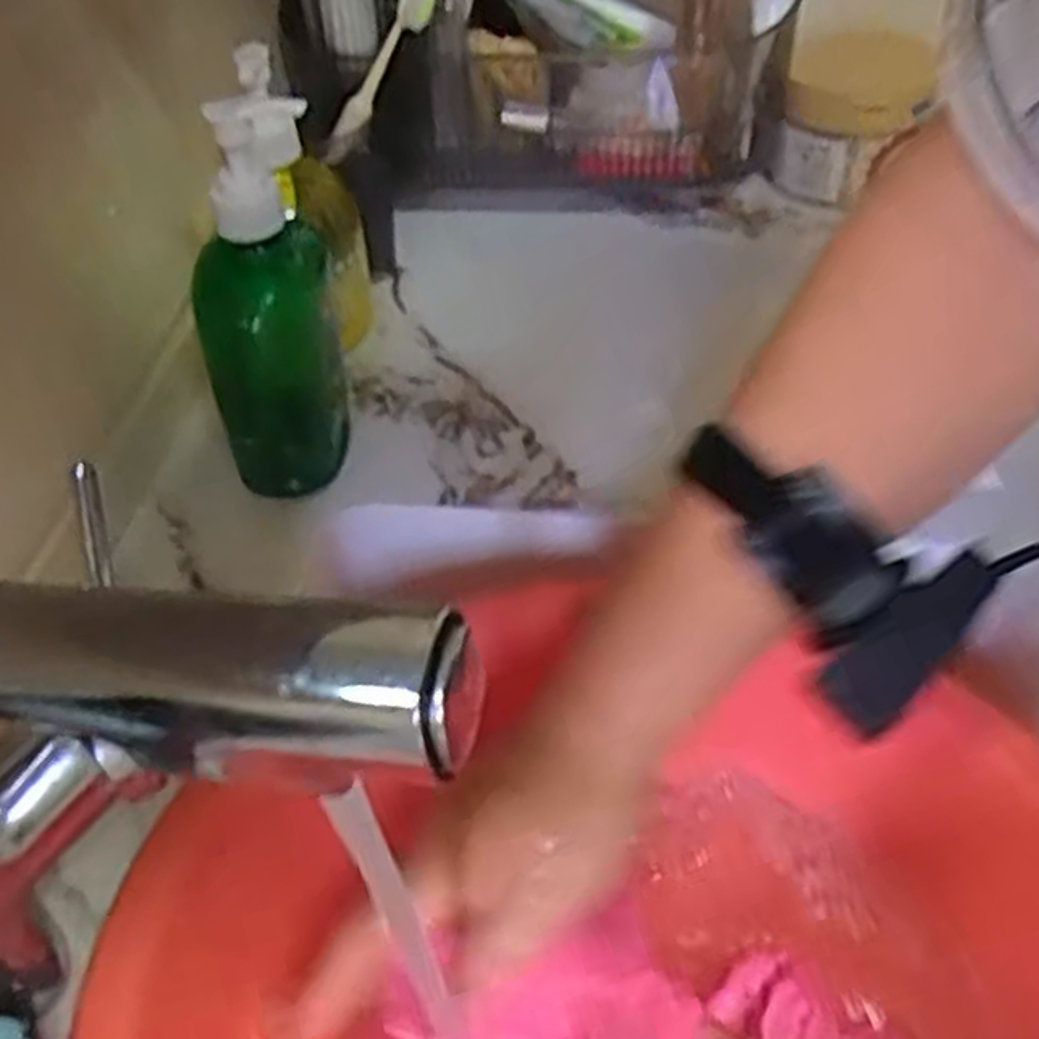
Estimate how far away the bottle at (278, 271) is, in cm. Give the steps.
Edge pixels: (233, 96), (292, 499)
True span ~ 19.2 cm
Span in the image = sqrt((292 - 233)**2 + (499 - 96)**2) = 407 px
Focal length ~ 1120 px
Distance from the camera = focal length * true span / span in the image = 1120 * 19.2 / 407 = 52.8 cm
